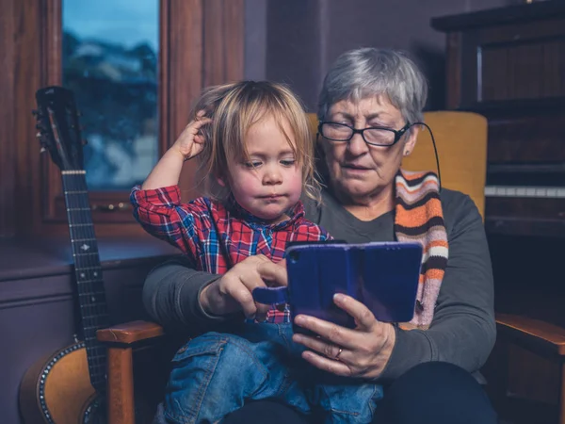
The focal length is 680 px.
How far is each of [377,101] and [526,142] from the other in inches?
26.8

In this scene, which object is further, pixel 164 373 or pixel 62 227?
pixel 62 227

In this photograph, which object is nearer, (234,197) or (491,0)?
(234,197)

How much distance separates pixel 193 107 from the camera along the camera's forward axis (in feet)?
4.78

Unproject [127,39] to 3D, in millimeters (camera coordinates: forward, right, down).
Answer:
(2482, -562, -627)

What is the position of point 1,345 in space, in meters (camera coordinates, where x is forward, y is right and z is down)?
(1.74, -0.71, 0.34)

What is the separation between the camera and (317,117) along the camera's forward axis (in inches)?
67.0

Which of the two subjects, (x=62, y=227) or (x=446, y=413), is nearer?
(x=446, y=413)

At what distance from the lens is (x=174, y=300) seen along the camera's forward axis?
4.26 feet

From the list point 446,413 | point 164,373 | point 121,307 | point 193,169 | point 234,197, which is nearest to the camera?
point 446,413

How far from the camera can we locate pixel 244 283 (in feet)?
3.72

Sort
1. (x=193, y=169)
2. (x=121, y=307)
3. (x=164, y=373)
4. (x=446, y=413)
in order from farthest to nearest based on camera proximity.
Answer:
1. (x=193, y=169)
2. (x=121, y=307)
3. (x=164, y=373)
4. (x=446, y=413)

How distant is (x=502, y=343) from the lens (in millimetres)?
2391

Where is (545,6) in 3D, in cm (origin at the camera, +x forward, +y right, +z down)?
(196, 75, -59)

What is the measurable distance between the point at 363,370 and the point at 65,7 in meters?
1.87

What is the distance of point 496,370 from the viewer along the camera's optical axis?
2404 mm

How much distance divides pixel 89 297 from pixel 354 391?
879 mm

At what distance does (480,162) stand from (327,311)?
0.94 metres

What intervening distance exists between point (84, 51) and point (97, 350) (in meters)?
1.20

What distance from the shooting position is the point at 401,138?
1.59m

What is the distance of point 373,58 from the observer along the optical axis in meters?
1.58

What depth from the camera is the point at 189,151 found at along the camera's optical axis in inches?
55.2

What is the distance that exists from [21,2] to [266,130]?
5.06 ft
